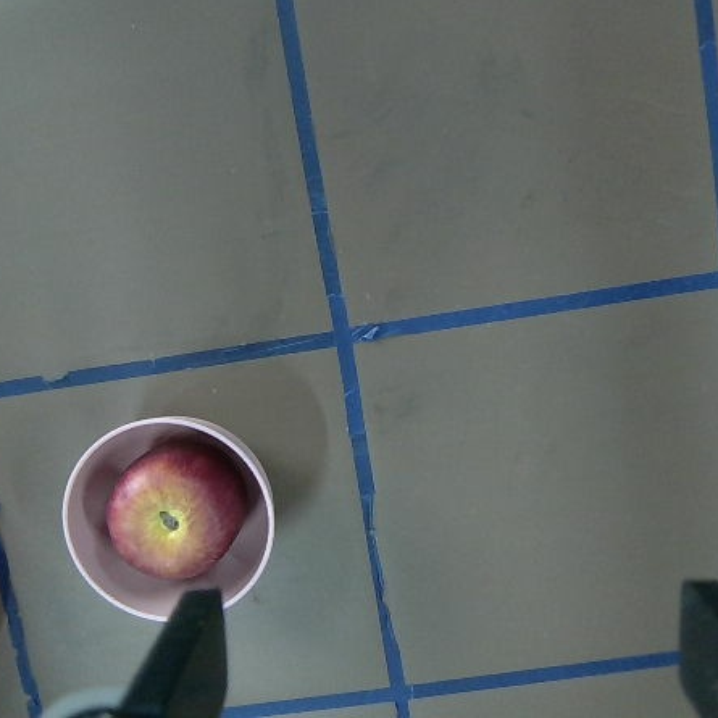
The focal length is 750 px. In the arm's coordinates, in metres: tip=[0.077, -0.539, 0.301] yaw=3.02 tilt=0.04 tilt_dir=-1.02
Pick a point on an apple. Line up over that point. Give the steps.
Apple: pixel (175, 509)
Going straight down, the gripper lands at: (429, 393)
Error right in the picture ≈ -0.139 m
Error up in the picture ≈ -0.051 m
Picture right, in the arm's axes = (cos(yaw), sin(yaw)) = (cos(3.02), sin(3.02)) = (-0.993, 0.121)
Picture up, in the arm's axes = (-sin(yaw), cos(yaw)) = (-0.121, -0.993)
Move = error right × picture right + error up × picture up = -0.139 × (-0.993, 0.121) + (-0.051) × (-0.121, -0.993) = (0.144, 0.034) m
Goal = tip + move = (0.077, -0.539) + (0.144, 0.034) = (0.221, -0.505) m
Length of the move = √(0.144² + 0.034²) = 0.148 m
Already lined up (within 0.02 m)? 0.148 ≥ 0.02, so no
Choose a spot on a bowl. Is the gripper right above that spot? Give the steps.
Bowl: pixel (136, 592)
Going straight down, the gripper lands at: (429, 393)
Error right in the picture ≈ -0.173 m
Error up in the picture ≈ -0.108 m
Picture right, in the arm's axes = (cos(yaw), sin(yaw)) = (cos(3.02), sin(3.02)) = (-0.993, 0.121)
Picture up, in the arm's axes = (-sin(yaw), cos(yaw)) = (-0.121, -0.993)
Move = error right × picture right + error up × picture up = -0.173 × (-0.993, 0.121) + (-0.108) × (-0.121, -0.993) = (0.185, 0.086) m
Goal = tip + move = (0.077, -0.539) + (0.185, 0.086) = (0.262, -0.453) m
Length of the move = √(0.185² + 0.086²) = 0.204 m
Lined up (within 0.02 m)? 0.204 ≥ 0.02, so no
